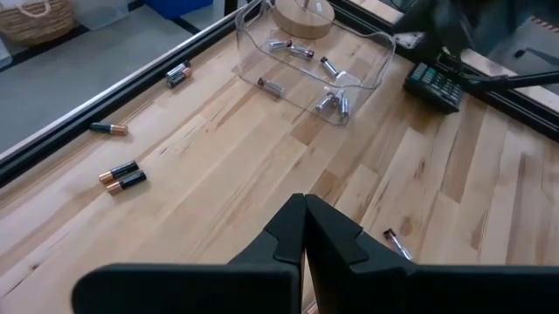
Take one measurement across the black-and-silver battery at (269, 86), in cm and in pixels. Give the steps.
Actual size ~ 5.2 cm
Edge pixels: (258, 81), (283, 93)
Size in the image = sqrt((283 - 258)**2 + (93 - 81)**2) = 28 px
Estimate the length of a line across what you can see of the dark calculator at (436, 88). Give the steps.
Actual size ~ 11.3 cm
Edge pixels: (410, 73), (459, 102)
Size in the image = sqrt((459 - 410)**2 + (102 - 73)**2) = 57 px
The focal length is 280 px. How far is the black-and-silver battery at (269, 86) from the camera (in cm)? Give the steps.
Distance from the camera = focal length * actual size / size in the image = 280 * 5.2 / 28 = 52.0 cm
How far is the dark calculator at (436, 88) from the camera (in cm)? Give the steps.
Distance from the camera = focal length * actual size / size in the image = 280 * 11.3 / 57 = 55.5 cm
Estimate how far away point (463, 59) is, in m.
0.698
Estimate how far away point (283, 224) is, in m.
0.077
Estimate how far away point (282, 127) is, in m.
0.488
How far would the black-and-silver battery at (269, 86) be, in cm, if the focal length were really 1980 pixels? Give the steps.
Distance from the camera = focal length * actual size / size in the image = 1980 * 5.2 / 28 = 367.7 cm
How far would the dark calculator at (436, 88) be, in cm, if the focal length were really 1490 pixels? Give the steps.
Distance from the camera = focal length * actual size / size in the image = 1490 * 11.3 / 57 = 295.4 cm
